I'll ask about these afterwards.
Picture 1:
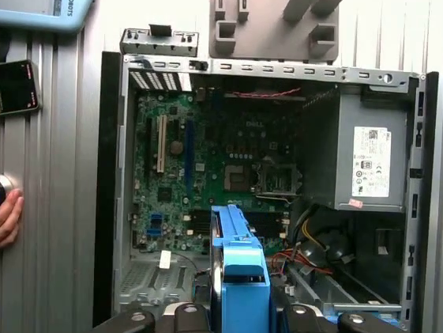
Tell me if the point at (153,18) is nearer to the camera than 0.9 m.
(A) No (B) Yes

B

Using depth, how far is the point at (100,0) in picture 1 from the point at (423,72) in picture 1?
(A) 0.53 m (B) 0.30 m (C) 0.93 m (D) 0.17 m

A

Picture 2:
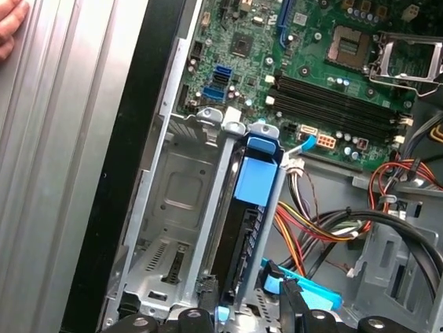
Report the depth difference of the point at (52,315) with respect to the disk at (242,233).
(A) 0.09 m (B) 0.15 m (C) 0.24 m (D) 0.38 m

B

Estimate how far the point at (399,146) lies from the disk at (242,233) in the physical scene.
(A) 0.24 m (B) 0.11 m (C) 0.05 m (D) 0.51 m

A

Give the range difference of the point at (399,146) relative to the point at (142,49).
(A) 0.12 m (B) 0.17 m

B

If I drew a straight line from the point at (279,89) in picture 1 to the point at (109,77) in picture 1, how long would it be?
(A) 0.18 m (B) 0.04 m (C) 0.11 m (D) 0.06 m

A

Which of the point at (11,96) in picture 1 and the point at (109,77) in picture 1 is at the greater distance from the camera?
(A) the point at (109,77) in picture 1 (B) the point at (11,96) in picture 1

B

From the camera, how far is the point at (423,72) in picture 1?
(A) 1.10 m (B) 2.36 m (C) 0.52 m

C

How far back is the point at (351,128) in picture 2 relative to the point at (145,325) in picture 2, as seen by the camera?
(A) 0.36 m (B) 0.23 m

B

